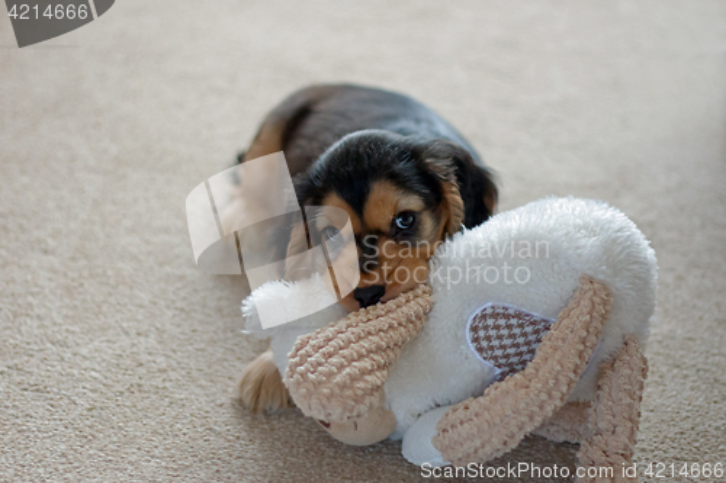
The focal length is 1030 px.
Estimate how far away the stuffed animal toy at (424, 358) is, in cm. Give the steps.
Edge pixels: (241, 311), (653, 311)
Actual size ~ 26.6 cm
Apparent size = 653 - 241 = 412 px
Depth = focal length * actual size / apparent size = 1030 * 26.6 / 412 = 66.5 cm
